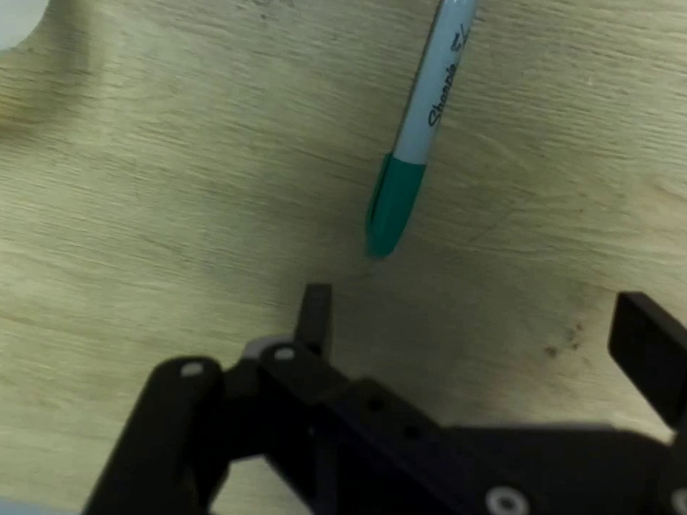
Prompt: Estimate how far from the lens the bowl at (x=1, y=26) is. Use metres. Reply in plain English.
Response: From where the picture was taken, the bowl at (x=1, y=26) is about 0.203m away.

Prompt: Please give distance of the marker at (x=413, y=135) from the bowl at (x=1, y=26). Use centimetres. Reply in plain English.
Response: As the crow flies, the marker at (x=413, y=135) to the bowl at (x=1, y=26) is 17.1cm.

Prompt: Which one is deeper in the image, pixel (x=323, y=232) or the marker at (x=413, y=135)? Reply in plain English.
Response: Between the marker at (x=413, y=135) and pixel (x=323, y=232), the more distant from the lens is pixel (x=323, y=232).

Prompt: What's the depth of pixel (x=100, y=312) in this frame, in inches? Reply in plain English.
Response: From the viewpoint of this photo, pixel (x=100, y=312) is 12.4in away.

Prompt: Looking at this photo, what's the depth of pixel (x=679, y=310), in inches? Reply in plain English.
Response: In camera coordinates, pixel (x=679, y=310) has a depth of 12.2in.

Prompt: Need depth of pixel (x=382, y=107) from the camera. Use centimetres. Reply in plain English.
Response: Along the camera's viewing axis, pixel (x=382, y=107) is 26.5cm out.

